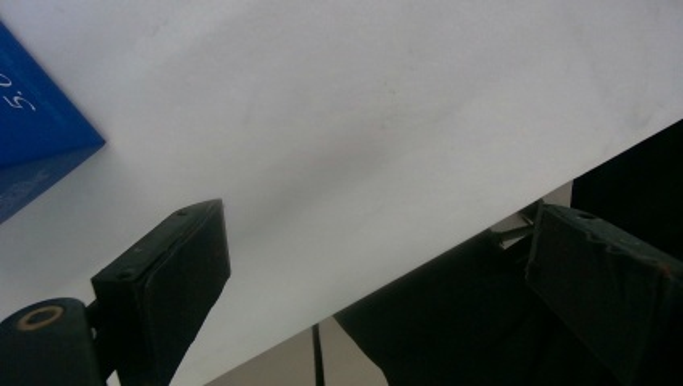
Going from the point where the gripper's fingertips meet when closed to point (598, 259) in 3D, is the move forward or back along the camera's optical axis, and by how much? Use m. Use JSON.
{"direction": "back", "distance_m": 0.043}

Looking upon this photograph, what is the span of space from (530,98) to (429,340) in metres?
0.230

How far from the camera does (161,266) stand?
6.7cm

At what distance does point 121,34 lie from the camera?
15.3 cm

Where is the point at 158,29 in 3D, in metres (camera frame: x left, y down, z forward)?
(0.081, -0.073, 0.154)

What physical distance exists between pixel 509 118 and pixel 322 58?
0.319 ft

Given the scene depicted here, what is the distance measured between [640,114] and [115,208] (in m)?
0.273

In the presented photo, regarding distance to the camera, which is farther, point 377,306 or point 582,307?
point 377,306

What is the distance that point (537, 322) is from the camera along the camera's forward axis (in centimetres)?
30.5

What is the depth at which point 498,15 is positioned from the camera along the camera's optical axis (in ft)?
0.527

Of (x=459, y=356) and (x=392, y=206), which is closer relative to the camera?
(x=392, y=206)

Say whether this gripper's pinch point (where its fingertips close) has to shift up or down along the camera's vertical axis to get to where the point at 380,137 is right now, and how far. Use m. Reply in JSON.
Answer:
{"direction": "up", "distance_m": 0.035}

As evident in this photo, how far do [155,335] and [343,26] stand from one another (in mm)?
143

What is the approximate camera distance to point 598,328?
71 millimetres

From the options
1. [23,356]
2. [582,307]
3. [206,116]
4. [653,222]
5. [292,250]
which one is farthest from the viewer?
[653,222]

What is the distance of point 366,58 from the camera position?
16.3 centimetres

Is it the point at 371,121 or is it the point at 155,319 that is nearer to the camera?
the point at 155,319

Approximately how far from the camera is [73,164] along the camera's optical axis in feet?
0.516

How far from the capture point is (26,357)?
51 millimetres

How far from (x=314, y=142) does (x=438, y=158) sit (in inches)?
2.51

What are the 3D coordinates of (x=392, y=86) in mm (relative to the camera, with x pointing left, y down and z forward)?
(-24, -51, 167)

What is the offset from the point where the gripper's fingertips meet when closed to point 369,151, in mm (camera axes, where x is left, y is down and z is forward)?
(-4, -28, 62)

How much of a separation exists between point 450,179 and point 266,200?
0.096 m

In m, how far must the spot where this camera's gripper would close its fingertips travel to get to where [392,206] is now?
0.073

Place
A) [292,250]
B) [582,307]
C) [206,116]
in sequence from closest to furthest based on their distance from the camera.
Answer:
1. [582,307]
2. [206,116]
3. [292,250]

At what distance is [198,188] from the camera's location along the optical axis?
6.93 inches

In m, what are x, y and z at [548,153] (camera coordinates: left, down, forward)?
(-0.108, -0.021, 0.182)
